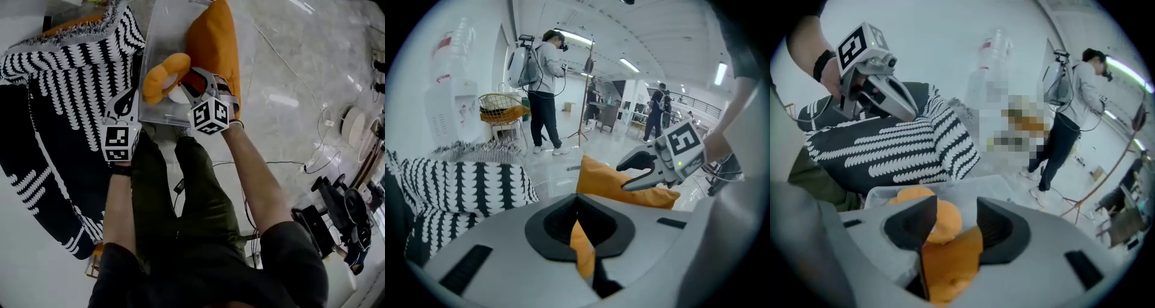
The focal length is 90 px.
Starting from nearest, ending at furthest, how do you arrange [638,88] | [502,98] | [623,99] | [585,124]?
[502,98]
[585,124]
[638,88]
[623,99]

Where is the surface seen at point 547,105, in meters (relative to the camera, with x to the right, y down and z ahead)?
(-0.299, -0.464, 0.857)

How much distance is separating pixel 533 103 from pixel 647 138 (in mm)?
2894

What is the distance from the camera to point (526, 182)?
0.833ft

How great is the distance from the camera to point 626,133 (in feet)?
9.28

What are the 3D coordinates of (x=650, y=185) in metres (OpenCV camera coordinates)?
(0.155, 0.075, 0.153)

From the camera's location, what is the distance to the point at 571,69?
14.273 feet

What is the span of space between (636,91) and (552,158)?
5.64 meters

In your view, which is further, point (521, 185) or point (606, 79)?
point (606, 79)

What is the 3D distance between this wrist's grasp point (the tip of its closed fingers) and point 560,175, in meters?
0.47

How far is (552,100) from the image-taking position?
86.1 centimetres

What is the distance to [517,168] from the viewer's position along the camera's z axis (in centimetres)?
21.3

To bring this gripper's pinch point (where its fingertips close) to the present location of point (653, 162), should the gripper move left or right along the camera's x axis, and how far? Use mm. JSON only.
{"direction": "right", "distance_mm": 165}

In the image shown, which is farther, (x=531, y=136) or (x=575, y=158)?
(x=531, y=136)

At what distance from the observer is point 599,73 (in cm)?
436.3

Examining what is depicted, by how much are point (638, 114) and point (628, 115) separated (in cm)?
55.3

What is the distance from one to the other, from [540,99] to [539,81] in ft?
0.56

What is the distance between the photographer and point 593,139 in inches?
74.61

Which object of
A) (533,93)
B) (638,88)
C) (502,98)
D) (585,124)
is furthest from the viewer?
(638,88)

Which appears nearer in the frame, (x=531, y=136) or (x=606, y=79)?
(x=531, y=136)

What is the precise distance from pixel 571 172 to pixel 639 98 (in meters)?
5.93

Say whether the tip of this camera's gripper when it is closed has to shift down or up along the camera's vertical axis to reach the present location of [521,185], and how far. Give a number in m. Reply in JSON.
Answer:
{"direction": "down", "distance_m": 0.042}

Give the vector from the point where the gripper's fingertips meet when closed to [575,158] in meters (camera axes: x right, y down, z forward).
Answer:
(-0.027, 0.052, 1.078)

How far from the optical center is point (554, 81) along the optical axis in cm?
80.1

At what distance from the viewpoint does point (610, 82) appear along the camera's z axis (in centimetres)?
496.6

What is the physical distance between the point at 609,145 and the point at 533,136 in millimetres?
1338

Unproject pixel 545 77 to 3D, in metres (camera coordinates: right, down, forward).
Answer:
(-0.298, -0.702, 0.696)
